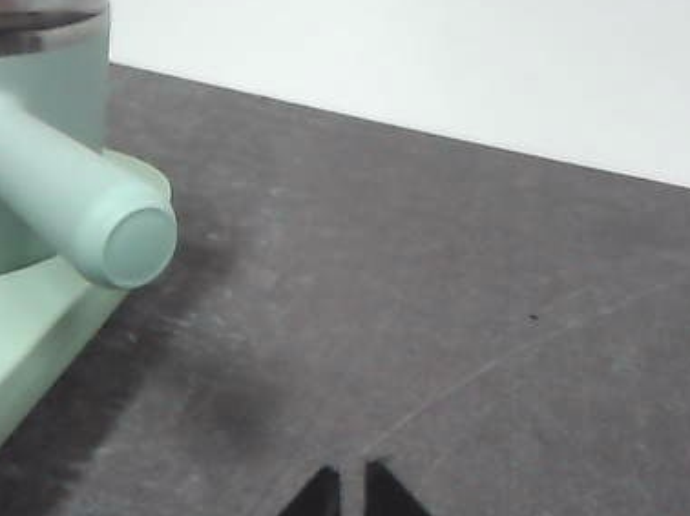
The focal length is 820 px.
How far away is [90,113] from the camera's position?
1.034 feet

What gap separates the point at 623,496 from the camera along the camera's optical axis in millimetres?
337

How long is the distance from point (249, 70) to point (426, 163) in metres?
0.184

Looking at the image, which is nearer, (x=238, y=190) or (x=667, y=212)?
(x=238, y=190)

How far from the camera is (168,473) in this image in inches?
11.96

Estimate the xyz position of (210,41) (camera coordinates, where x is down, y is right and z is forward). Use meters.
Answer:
(-0.186, -0.115, 0.715)

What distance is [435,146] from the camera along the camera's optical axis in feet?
2.284

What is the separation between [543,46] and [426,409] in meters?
0.405

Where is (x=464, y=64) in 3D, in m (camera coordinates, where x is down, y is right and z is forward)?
(-0.160, 0.099, 0.689)

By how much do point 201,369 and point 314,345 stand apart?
0.194ft

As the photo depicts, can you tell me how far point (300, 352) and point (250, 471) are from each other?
86 millimetres

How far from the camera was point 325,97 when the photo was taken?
2.369 feet

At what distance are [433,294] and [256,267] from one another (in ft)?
0.330

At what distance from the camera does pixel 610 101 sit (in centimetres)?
68.2

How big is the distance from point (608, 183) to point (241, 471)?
48.4cm

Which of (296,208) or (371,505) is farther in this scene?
(296,208)

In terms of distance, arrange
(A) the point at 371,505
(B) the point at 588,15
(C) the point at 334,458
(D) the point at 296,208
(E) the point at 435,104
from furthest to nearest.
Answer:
1. (E) the point at 435,104
2. (B) the point at 588,15
3. (D) the point at 296,208
4. (C) the point at 334,458
5. (A) the point at 371,505

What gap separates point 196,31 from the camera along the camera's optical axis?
0.713 m

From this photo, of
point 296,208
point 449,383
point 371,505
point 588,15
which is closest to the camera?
point 371,505

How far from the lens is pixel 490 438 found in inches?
14.04

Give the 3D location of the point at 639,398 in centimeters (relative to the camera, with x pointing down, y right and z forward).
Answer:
(7.0, 14.7, 40.7)

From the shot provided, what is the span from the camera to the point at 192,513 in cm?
28.8
